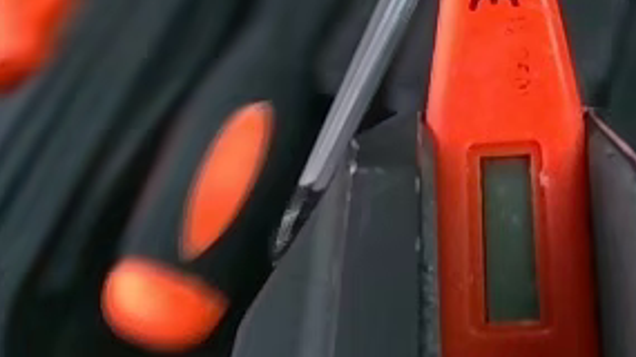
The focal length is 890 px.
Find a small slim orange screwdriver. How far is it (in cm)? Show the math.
Location: (503, 161)
Edges: (432, 147), (584, 143)
Size in pixels = sqrt((584 - 432)^2 + (147 - 143)^2) = 152 px
Real size: about 1.5 cm
Distance = focal length * real size / size in pixels = 890 * 1.5 / 152 = 8.8 cm
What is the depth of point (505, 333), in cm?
8.2
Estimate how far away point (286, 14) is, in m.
0.176
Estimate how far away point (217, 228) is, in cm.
15.3
